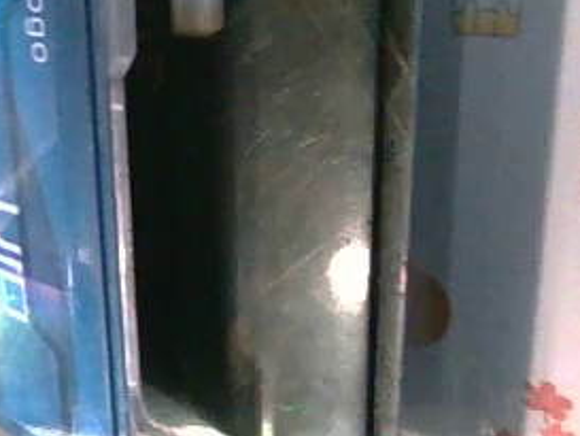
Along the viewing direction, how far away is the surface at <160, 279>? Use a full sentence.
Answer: The camera is separated from the surface at <160, 279> by 12 cm.
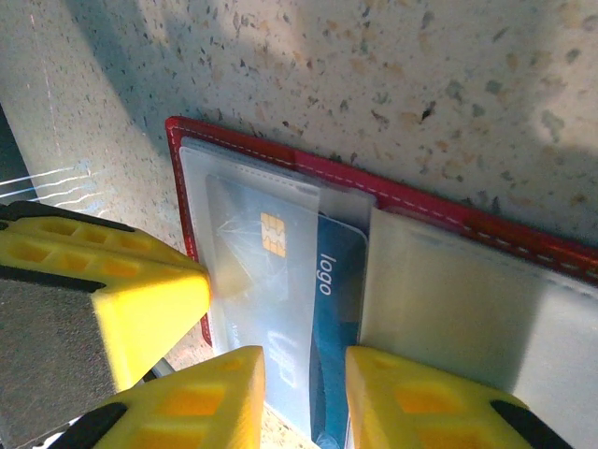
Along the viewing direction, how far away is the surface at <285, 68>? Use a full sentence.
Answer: The camera is separated from the surface at <285, 68> by 8 cm.
